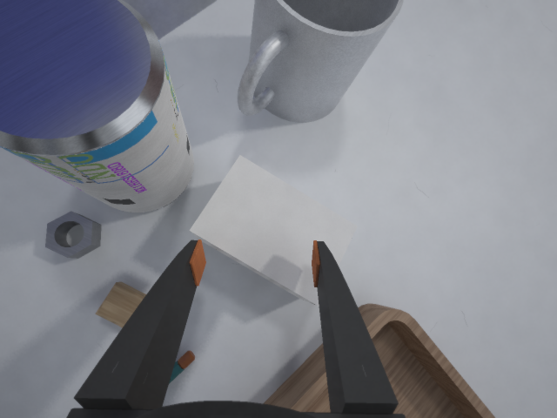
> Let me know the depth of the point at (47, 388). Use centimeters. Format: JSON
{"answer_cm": 16.7}
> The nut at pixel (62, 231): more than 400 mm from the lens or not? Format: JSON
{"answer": false}
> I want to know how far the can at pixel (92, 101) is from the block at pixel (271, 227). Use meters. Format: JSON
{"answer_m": 0.105}
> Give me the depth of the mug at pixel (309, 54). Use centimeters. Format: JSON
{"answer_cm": 16.3}
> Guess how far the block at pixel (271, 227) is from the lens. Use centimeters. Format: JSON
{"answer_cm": 16.7}
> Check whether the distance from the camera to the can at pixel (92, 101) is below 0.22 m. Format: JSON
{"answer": true}
